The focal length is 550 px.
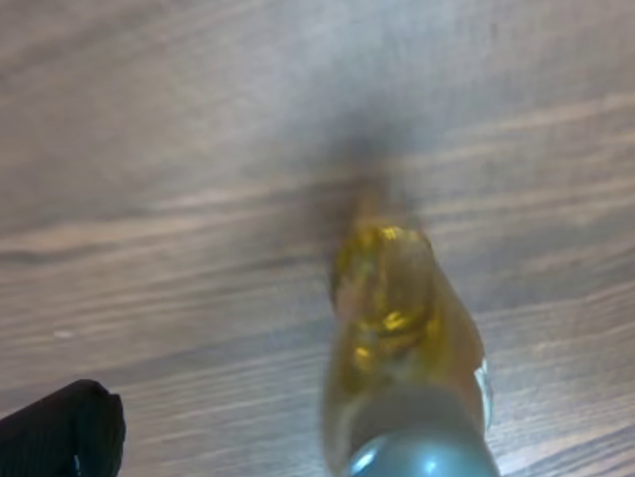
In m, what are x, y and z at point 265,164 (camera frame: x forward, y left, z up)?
(0.255, 0.023, 0.034)

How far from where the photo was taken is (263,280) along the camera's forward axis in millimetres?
266

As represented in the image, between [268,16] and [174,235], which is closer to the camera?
[268,16]

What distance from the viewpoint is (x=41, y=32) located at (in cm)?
25.1

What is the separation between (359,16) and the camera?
0.239 metres

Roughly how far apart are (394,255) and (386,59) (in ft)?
0.289

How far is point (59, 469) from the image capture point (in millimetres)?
88

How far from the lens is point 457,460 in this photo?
99 millimetres

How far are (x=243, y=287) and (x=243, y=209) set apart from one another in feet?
0.122

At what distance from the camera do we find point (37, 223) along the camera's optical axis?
26.8 cm

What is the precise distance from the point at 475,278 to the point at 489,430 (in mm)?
80

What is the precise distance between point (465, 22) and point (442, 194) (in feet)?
0.256

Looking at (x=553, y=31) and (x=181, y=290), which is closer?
(x=553, y=31)

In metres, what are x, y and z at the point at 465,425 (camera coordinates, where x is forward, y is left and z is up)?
(0.107, -0.029, -0.037)

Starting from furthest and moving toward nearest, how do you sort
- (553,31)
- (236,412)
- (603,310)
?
(236,412), (603,310), (553,31)

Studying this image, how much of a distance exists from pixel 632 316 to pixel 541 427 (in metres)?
0.073

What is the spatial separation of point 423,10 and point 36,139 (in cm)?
18.4

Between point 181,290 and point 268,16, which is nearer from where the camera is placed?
point 268,16

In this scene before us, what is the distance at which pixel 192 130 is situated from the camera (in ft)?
0.835

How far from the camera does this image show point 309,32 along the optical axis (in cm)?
24.2

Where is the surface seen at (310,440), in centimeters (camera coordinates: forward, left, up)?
(28.0, 0.3, -10.1)

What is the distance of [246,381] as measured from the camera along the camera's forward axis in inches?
10.87

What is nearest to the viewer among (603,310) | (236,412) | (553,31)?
(553,31)
